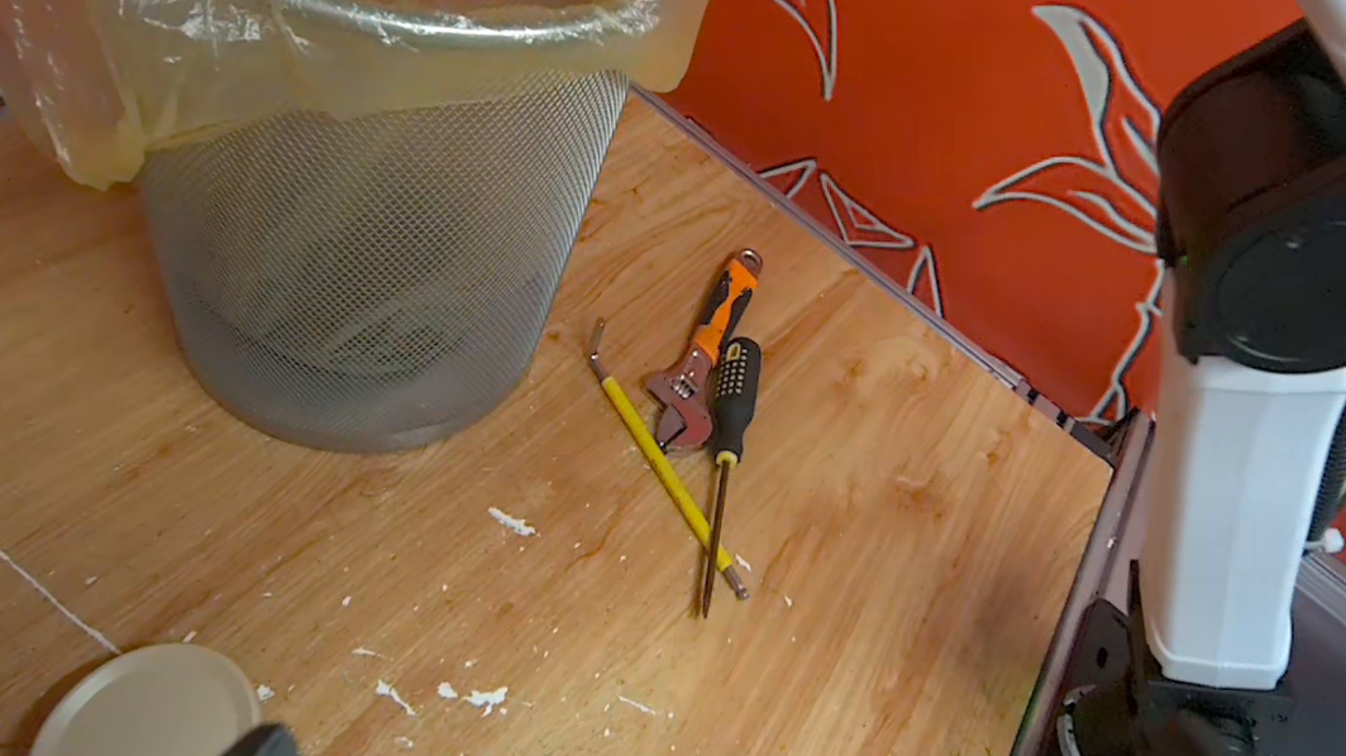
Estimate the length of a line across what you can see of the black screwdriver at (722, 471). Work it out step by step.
Real size ≈ 18.3 cm
Opposite edges: (703, 616), (741, 338)
Size in pixels = √((741 - 703)² + (616 - 338)²) = 281 px
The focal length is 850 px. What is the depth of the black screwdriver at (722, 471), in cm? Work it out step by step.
Depth = focal length × real size / size in pixels = 850 × 18.3 / 281 = 55.4 cm
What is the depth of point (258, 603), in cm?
41.4
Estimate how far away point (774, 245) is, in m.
0.732
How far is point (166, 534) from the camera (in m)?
0.421
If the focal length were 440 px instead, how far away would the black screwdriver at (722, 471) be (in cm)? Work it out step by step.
Depth = focal length × real size / size in pixels = 440 × 18.3 / 281 = 28.7 cm
